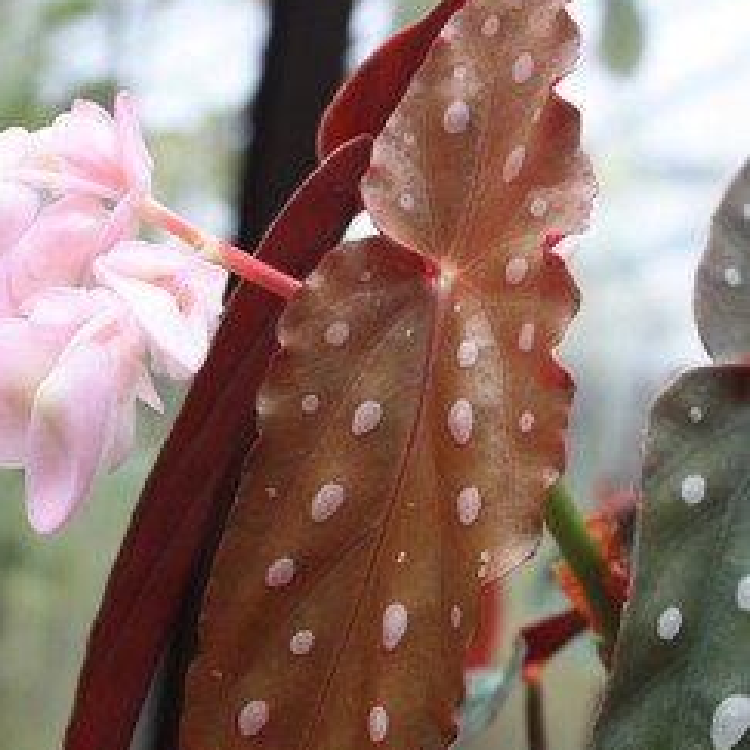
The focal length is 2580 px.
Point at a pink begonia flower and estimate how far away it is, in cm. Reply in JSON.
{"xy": [63, 304], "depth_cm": 32.5}
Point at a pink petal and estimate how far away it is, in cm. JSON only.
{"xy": [69, 436], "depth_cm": 31.6}
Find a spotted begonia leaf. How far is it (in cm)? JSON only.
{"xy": [371, 520], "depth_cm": 33.3}
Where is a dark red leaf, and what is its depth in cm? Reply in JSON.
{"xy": [165, 572], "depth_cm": 34.5}
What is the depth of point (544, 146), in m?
0.34
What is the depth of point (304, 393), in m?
0.33
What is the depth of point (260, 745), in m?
0.33
